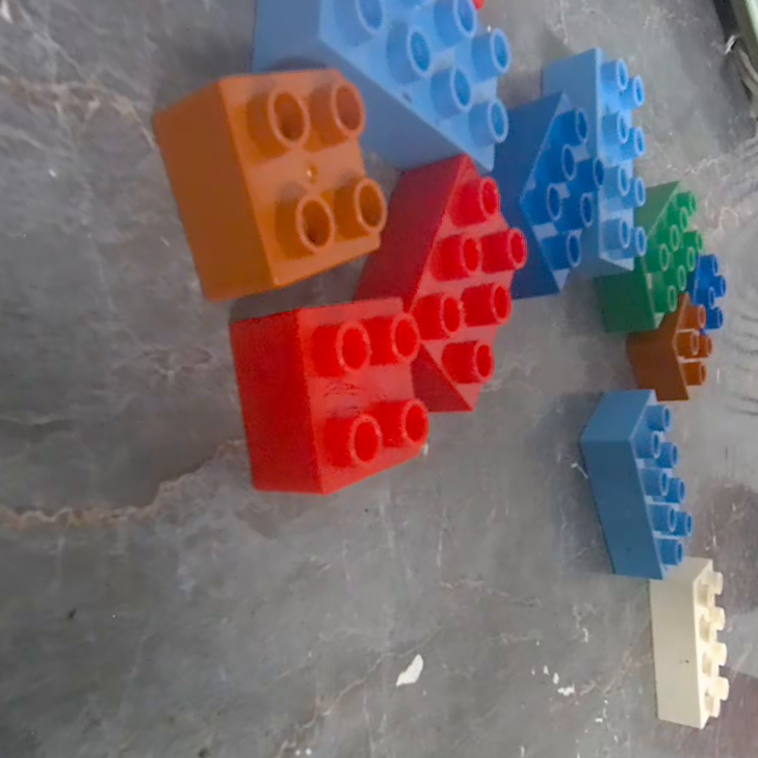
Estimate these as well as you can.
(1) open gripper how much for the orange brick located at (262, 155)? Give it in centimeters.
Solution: I'd say 3.6 centimeters.
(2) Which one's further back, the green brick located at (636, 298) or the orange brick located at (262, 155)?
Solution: The green brick is further.
